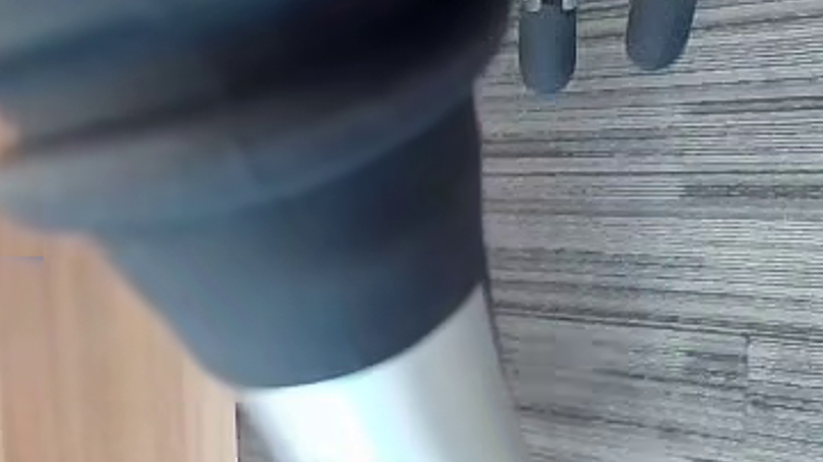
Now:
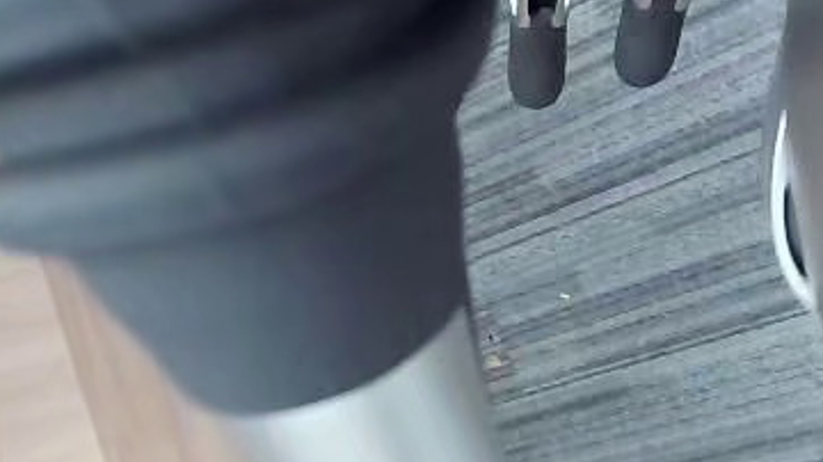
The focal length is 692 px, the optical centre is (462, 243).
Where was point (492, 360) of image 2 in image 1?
hidden
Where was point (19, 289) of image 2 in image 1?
out of view
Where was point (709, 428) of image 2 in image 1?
hidden
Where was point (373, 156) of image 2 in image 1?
on the gripper
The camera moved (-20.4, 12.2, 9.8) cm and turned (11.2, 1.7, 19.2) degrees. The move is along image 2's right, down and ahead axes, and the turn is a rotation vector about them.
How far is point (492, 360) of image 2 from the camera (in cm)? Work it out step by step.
In image 1: hidden, so can't triangulate
Depth ≈ 67.0 cm
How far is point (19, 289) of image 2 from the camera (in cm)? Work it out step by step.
In image 1: out of view, so can't triangulate
Depth ≈ 75.1 cm
